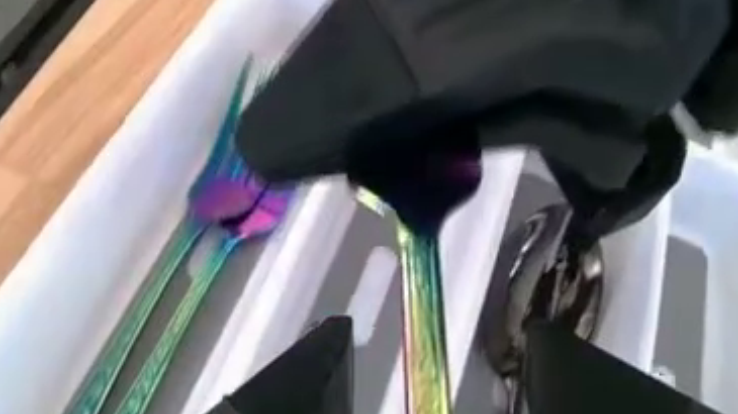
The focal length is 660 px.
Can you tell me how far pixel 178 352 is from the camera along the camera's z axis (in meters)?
0.201

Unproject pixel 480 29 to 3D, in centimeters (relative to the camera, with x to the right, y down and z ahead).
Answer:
(1.7, -2.7, 10.3)

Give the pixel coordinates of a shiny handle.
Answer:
(425, 382)

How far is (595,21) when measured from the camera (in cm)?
10.0

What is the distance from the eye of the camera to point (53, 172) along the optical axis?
0.780 feet

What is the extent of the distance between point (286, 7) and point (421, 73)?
0.595 feet

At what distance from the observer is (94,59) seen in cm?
26.8

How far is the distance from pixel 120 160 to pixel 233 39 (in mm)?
75

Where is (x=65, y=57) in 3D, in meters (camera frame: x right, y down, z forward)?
(-0.120, -0.059, 0.265)

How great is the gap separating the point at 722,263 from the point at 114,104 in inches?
10.21

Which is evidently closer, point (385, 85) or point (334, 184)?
point (385, 85)

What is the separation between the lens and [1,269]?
0.215m

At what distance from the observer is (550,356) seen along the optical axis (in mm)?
90

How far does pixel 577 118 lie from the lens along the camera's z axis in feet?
0.404

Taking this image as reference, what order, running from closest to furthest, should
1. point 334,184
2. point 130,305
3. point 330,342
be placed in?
point 330,342
point 130,305
point 334,184

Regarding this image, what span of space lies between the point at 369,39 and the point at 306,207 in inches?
5.36

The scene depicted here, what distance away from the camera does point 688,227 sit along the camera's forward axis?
29.0 centimetres

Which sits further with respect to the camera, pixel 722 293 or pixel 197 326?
pixel 722 293
